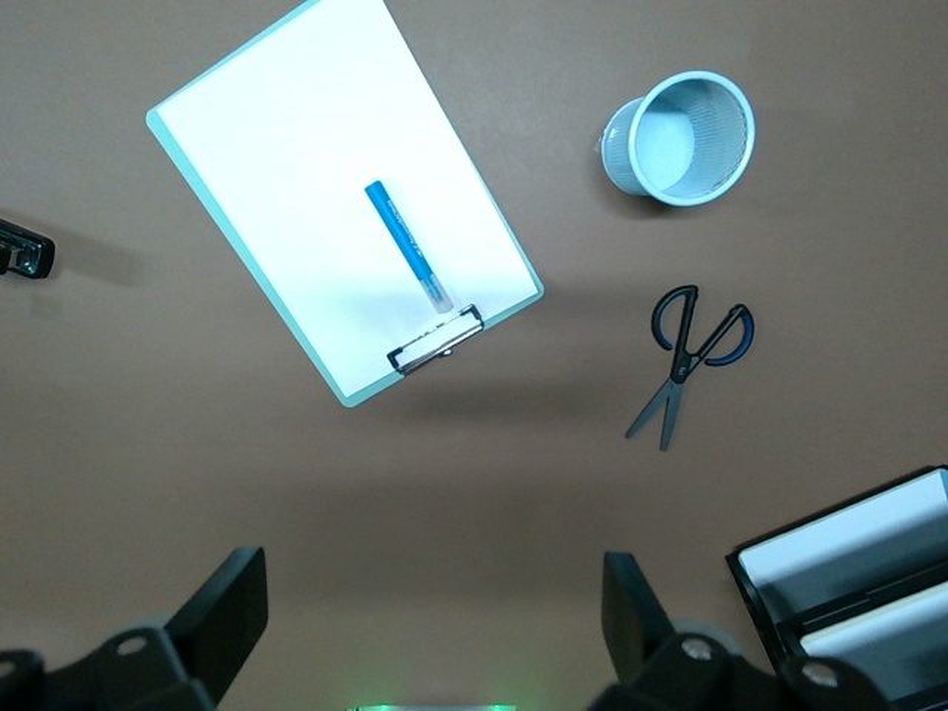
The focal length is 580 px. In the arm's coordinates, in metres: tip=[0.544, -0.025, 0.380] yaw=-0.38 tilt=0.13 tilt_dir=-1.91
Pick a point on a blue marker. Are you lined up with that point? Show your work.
Blue marker: pixel (376, 191)
Going straight down, the gripper lands at: (459, 324)
Offset right in the image ≈ -0.069 m
Offset up in the image ≈ 0.119 m
Image right, in the arm's axes = (cos(yaw), sin(yaw)) = (cos(-0.38), sin(-0.38)) = (0.929, -0.371)
Image up, in the arm's axes = (-sin(yaw), cos(yaw)) = (0.371, 0.929)
Move = offset right · image right + offset up · image up = -0.069 · (0.929, -0.371) + 0.119 · (0.371, 0.929) = (-0.020, 0.136) m
New position = tip + move = (0.544, -0.025) + (-0.020, 0.136) = (0.524, 0.111) m
Distance to move = √((-0.020)² + 0.136²) = 0.137 m
Lined up (within 0.02 m)? 0.137 ≥ 0.02, so no
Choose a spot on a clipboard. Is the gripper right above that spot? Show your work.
Clipboard: pixel (320, 110)
Going straight down, the gripper lands at: (459, 324)
Offset right in the image ≈ -0.115 m
Offset up in the image ≈ 0.186 m
Image right, in the arm's axes = (cos(yaw), sin(yaw)) = (cos(-0.38), sin(-0.38)) = (0.929, -0.371)
Image up, in the arm's axes = (-sin(yaw), cos(yaw)) = (0.371, 0.929)
Move = offset right · image right + offset up · image up = -0.115 · (0.929, -0.371) + 0.186 · (0.371, 0.929) = (-0.038, 0.215) m
New position = tip + move = (0.544, -0.025) + (-0.038, 0.215) = (0.506, 0.190) m
Distance to move = √((-0.038)² + 0.215²) = 0.218 m
Lined up (within 0.02 m)? 0.218 ≥ 0.02, so no
